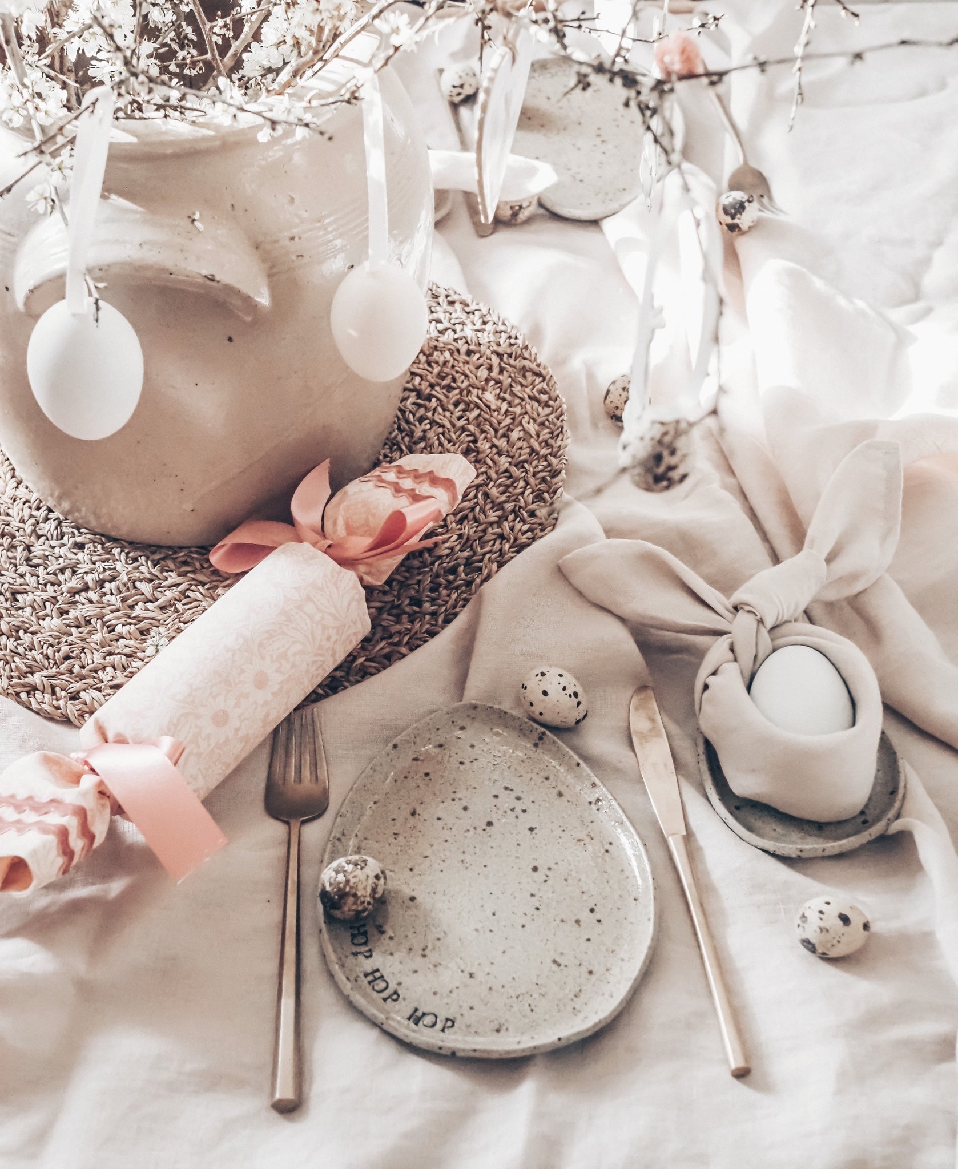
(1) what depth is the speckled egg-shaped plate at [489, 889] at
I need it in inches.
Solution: Around 26.2 inches.
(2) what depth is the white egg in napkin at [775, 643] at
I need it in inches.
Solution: Around 28.2 inches.
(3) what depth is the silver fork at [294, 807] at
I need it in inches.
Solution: Around 27.1 inches.
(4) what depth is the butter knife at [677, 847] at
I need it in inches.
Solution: Around 26.6 inches.
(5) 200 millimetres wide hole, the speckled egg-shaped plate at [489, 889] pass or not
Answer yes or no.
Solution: Yes.
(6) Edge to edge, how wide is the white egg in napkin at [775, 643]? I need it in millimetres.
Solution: Looks like 101 millimetres.
